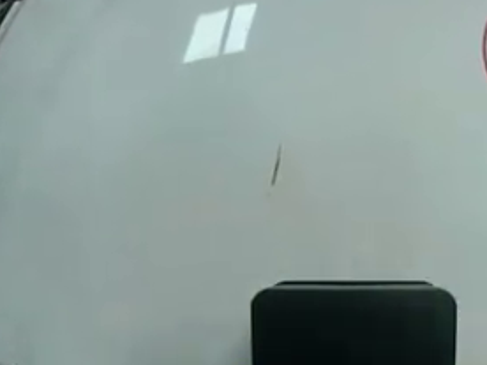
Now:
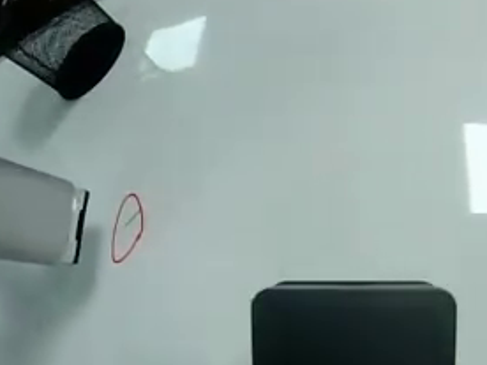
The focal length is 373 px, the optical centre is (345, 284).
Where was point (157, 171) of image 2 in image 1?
out of view
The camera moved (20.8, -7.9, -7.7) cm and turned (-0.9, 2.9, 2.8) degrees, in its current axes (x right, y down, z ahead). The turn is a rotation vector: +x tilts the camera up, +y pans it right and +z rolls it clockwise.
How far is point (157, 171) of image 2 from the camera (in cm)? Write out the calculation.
Match in image 1: out of view, so can't triangulate
Estimated depth ≈ 21.4 cm
